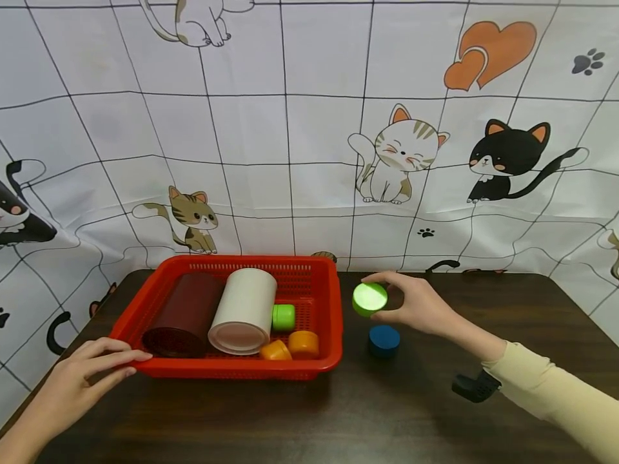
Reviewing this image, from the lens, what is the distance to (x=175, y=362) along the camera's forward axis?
455 mm

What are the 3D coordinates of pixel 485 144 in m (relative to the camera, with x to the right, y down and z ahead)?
(0.294, -0.162, 0.517)

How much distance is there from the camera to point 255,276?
1.934ft

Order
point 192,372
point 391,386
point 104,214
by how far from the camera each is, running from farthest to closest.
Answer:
1. point 104,214
2. point 391,386
3. point 192,372

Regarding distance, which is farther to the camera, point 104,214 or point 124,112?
point 104,214

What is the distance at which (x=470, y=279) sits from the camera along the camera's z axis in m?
0.743

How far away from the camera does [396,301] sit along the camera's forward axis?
51.6 centimetres

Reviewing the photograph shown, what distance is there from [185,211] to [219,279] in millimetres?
178

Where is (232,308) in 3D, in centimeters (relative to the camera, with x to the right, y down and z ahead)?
(-13.2, 14.5, 53.4)

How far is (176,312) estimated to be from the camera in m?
0.510

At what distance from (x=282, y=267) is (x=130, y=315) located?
27.7cm

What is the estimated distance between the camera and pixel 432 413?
0.467 meters

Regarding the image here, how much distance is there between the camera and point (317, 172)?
54.8 centimetres

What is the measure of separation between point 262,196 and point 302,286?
22.2 centimetres

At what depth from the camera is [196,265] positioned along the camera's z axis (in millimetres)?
639

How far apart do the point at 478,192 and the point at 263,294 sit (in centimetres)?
45.1

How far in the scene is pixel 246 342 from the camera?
1.701 feet

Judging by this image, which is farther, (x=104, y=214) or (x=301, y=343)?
(x=104, y=214)

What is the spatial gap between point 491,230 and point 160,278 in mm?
656

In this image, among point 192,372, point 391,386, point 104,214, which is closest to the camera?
point 192,372

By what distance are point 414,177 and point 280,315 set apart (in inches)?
14.11

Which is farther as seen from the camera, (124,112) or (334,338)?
(124,112)

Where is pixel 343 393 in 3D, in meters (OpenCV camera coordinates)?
(0.054, 0.283, 0.491)
